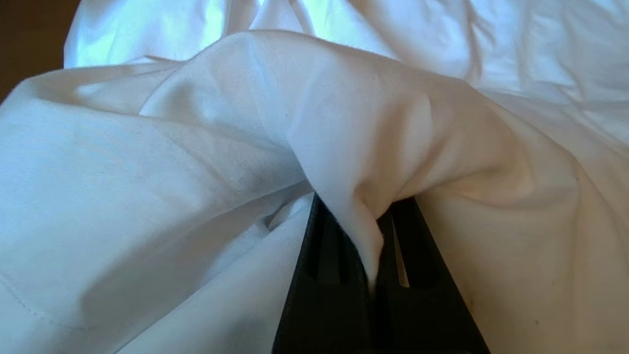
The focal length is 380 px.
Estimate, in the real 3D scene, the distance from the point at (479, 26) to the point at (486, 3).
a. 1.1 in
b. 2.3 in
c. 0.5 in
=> b
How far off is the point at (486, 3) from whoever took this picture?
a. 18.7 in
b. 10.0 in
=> a
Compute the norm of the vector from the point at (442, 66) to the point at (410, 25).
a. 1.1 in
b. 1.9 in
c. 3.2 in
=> c
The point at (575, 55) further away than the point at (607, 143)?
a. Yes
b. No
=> a
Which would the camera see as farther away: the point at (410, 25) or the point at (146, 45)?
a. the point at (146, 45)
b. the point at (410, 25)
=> b
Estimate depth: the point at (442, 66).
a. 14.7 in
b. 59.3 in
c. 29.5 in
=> a
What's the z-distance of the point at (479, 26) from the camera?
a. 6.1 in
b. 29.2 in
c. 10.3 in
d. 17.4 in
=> d
